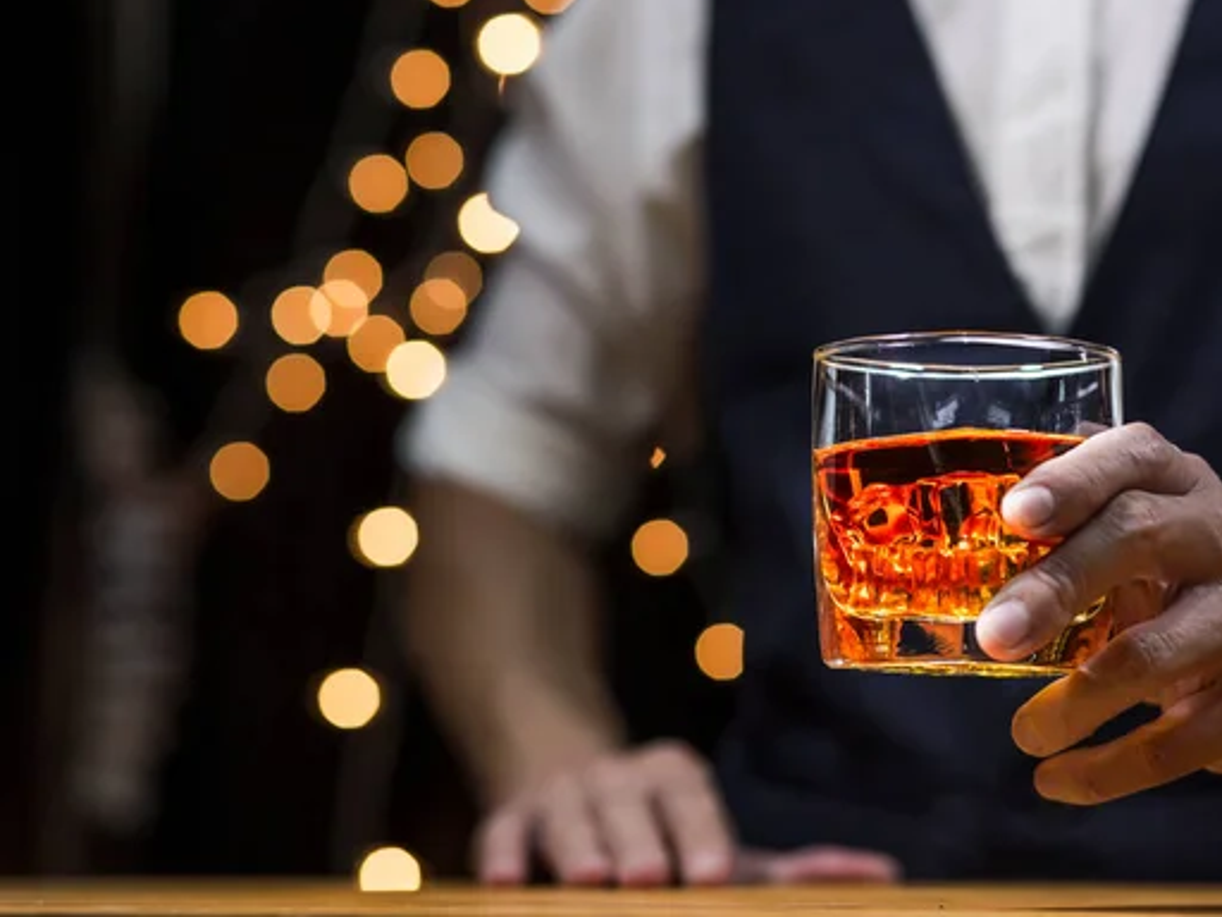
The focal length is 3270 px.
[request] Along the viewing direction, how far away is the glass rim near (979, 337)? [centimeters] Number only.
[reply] 90.7
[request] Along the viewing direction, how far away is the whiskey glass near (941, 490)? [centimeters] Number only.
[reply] 85.5
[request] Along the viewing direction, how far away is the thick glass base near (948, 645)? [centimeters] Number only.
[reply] 85.3
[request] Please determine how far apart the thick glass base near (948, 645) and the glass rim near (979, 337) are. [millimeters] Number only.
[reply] 99
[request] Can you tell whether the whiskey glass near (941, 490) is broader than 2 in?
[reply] Yes
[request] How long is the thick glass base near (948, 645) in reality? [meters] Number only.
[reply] 0.074
